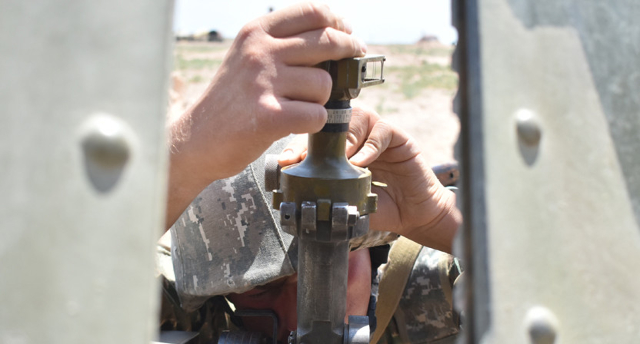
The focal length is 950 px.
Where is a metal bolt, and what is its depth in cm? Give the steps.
Position in the image: (105, 149)
Endpoints: (103, 192), (107, 114)
Apparent size = sqrt((107 - 103)^2 + (192 - 114)^2) = 78 px
Physical size: about 2.5 cm
Depth = focal length * physical size / apparent size = 950 * 2.5 / 78 = 30.4 cm
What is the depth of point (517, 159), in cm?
32.1
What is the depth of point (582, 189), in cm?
33.0
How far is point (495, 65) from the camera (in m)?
0.32
